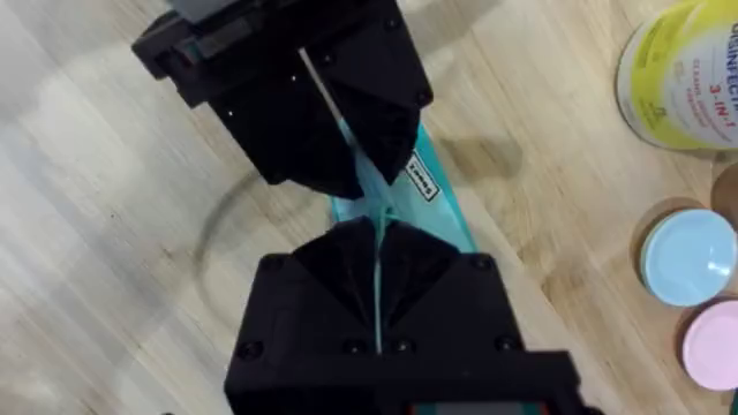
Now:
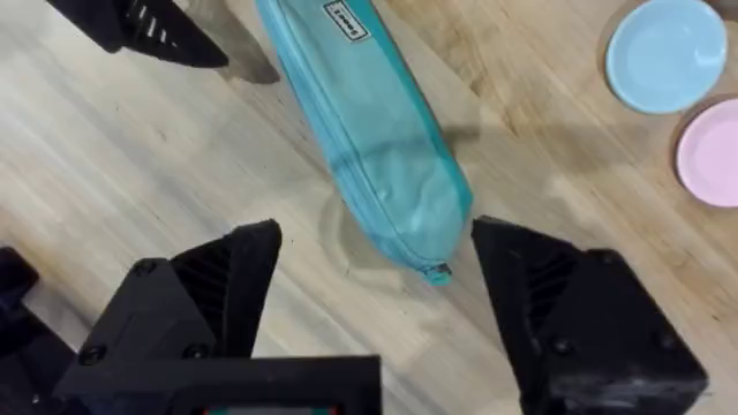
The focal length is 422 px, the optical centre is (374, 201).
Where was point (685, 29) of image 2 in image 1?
[707, 238]
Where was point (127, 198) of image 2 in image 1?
[105, 319]
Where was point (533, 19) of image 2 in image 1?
[583, 201]
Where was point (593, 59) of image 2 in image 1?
[627, 245]
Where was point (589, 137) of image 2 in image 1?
[613, 314]
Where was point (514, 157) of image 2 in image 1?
[546, 324]
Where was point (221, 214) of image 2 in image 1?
[226, 349]
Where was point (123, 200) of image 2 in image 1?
[100, 320]
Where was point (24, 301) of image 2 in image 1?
out of view
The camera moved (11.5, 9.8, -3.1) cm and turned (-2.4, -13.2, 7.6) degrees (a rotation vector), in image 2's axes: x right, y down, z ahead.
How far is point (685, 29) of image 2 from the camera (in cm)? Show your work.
Match in image 1: (707, 238)
Lens distortion: small
With the camera's turn undone = (707, 238) rotated by (2.4, 13.2, -7.6) degrees = (905, 164)
Disparity in x = 905 - 685 = 220 px
Pixels from centre = 905 - 374 = 531 px
Depth = (focal length · move right - pixels from centre · move ahead) / disparity = (422 · 11.5 - 531 · (-3.1)) / 220 = (4853 - (-1646.1)) / 220 = 6499.1 / 220 = 29.5 cm
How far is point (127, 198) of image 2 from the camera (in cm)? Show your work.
Match in image 1: (105, 319)
Lens distortion: small
With the camera's turn undone = (105, 319) rotated by (2.4, 13.2, -7.6) degrees = (242, 314)
Disparity in y = 314 - 198 = 116 px
Pixels from centre = 314 - 201 = 113 px
Depth = (focal length · move down - pixels from centre · move ahead) / disparity = (422 · 9.8 - 113 · (-3.1)) / 116 = (4135.6 - (-350.3)) / 116 = 4485.9 / 116 = 38.7 cm
